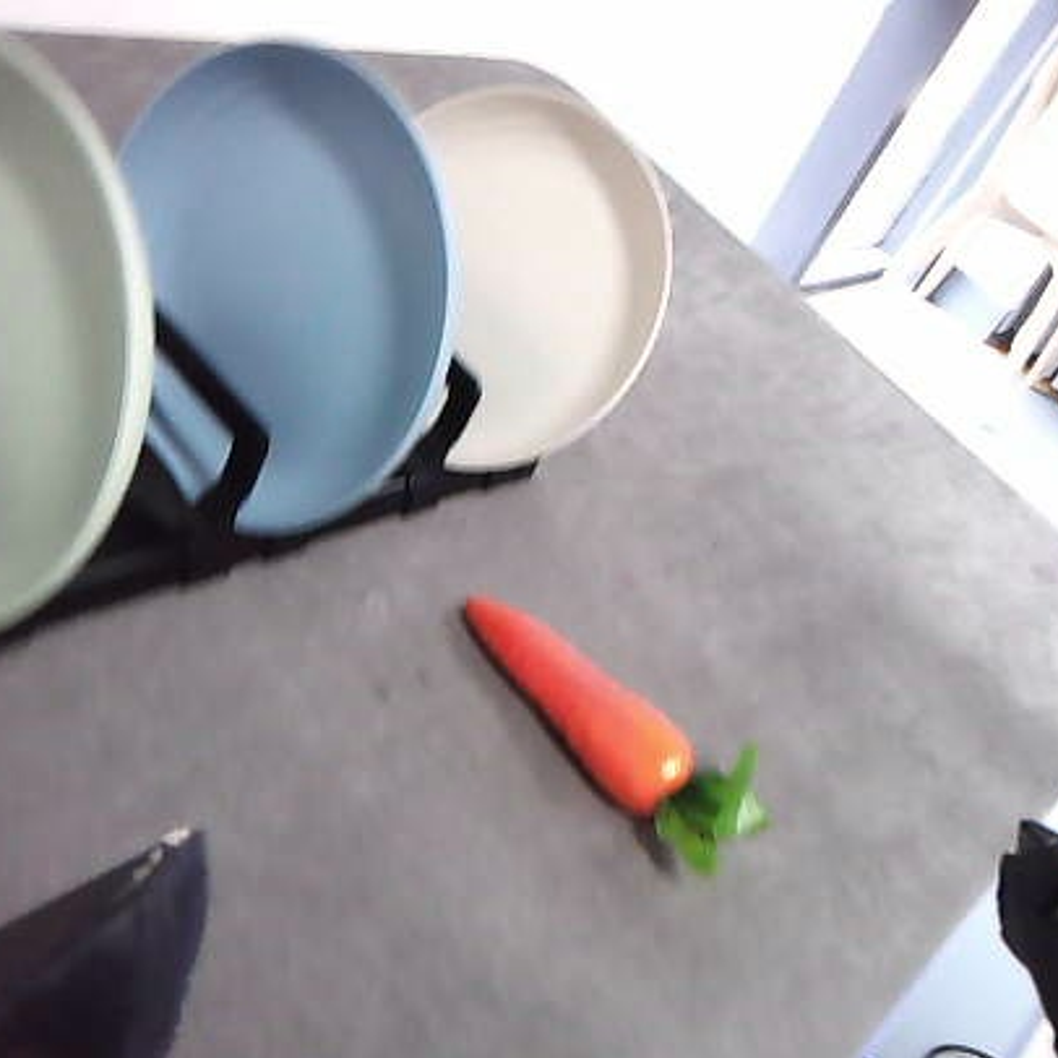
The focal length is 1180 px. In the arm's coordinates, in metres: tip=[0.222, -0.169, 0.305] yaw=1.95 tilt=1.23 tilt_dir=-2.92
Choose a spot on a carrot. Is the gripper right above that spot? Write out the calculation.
Carrot: pixel (624, 741)
Spot straight below the gripper: below the picture
Gap right in the picture ≈ 0.122 m
Gap up in the picture ≈ 0.288 m
Picture right, in the arm's axes = (cos(yaw), sin(yaw)) = (cos(1.95), sin(1.95)) = (-0.370, 0.929)
Picture up, in the arm's axes = (-sin(yaw), cos(yaw)) = (-0.929, -0.370)
Move = gap right × picture right + gap up × picture up = 0.122 × (-0.370, 0.929) + 0.288 × (-0.929, -0.370) = (-0.313, 0.007) m
New position = tip + move = (0.222, -0.169) + (-0.313, 0.007) = (-0.091, -0.162) m
Length of the move = √((-0.313)² + 0.007²) = 0.313 m
Lined up (within 0.02 m)? 0.313 ≥ 0.02, so no
